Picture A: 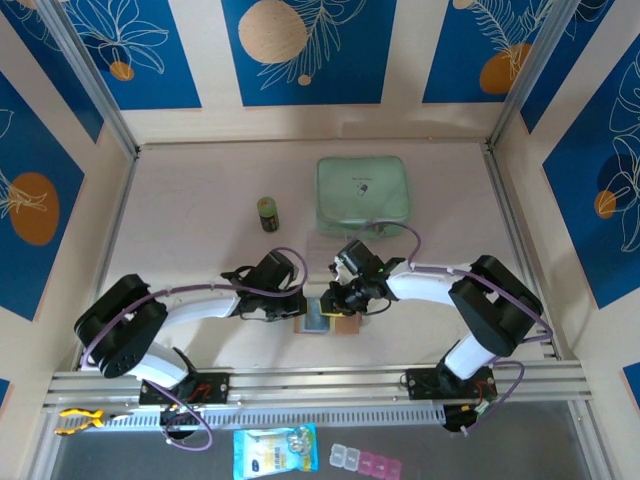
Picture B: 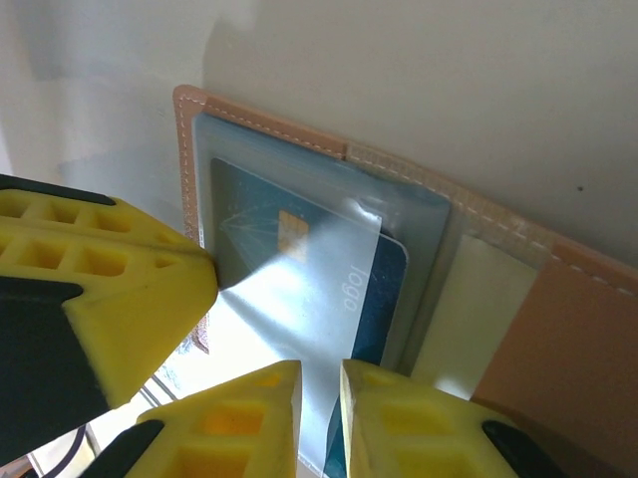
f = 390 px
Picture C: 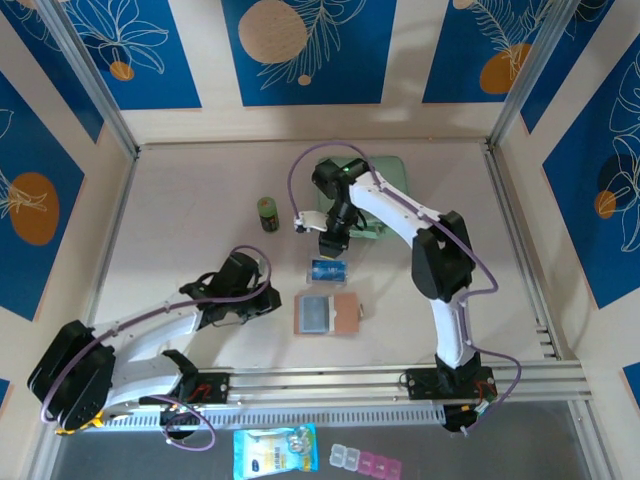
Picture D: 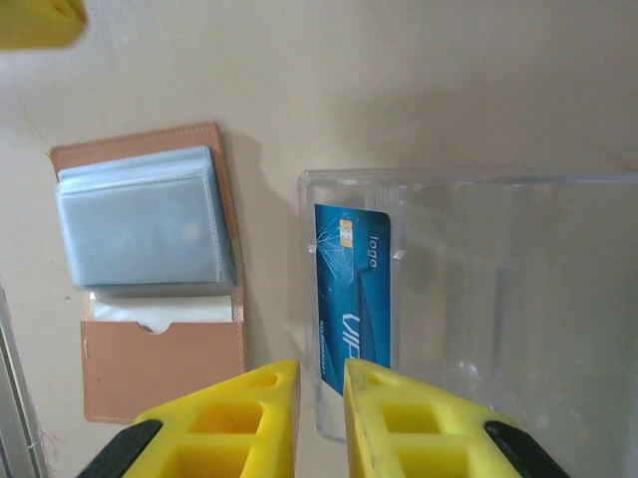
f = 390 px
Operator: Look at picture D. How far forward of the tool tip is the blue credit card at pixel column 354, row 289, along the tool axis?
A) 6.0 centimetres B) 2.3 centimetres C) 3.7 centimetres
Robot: A
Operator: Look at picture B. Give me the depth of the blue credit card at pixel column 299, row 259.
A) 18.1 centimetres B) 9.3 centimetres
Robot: B
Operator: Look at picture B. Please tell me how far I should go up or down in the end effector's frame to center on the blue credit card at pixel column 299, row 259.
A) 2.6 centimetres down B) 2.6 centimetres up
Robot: B
